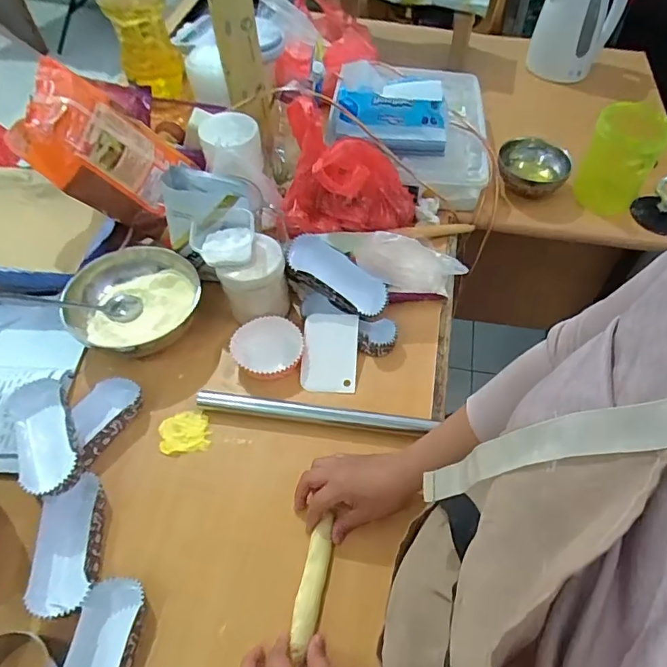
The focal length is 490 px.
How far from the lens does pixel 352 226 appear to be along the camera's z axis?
803 millimetres

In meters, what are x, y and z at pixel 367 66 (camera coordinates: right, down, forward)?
(0.057, -0.411, 0.785)

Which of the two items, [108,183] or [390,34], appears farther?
[390,34]

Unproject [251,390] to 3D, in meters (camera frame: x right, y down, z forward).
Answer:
(-0.106, 0.079, 0.668)

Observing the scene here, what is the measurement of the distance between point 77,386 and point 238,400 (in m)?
0.212

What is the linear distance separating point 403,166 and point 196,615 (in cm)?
69.7

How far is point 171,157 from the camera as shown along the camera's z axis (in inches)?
31.91

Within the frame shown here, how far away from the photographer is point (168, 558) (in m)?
0.546

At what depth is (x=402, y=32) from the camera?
128.0 cm

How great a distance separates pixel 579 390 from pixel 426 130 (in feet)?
2.369

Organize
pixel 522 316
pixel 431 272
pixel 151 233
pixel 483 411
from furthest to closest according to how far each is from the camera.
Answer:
pixel 522 316 → pixel 151 233 → pixel 431 272 → pixel 483 411

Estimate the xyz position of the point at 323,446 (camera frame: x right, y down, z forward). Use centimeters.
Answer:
(-1.0, 14.5, 61.7)

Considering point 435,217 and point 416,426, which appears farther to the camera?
point 435,217

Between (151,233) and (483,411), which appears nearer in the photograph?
(483,411)

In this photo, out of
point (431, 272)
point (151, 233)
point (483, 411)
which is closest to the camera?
point (483, 411)

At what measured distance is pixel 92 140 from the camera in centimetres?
72.1

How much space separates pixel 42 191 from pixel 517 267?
93.3 centimetres

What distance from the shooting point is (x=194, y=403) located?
64.9 centimetres

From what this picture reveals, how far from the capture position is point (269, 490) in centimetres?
60.1

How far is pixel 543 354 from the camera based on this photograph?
1.308 feet

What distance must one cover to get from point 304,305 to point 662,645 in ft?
2.073

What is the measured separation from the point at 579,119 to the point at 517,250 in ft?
1.438

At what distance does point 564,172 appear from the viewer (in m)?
0.871
